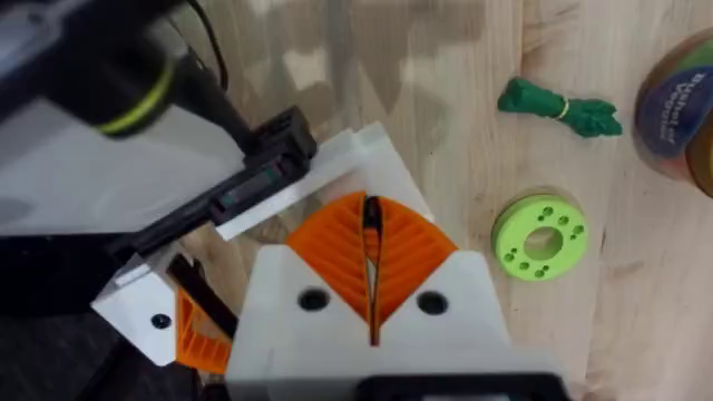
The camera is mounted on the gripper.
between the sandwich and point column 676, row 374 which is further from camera The camera can't see the sandwich from here.
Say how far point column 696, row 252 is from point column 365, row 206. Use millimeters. 415 mm
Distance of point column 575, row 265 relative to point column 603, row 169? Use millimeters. 106 mm
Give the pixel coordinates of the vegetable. column 557, row 107
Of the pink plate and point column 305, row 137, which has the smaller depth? No pink plate in view, so I can't say.
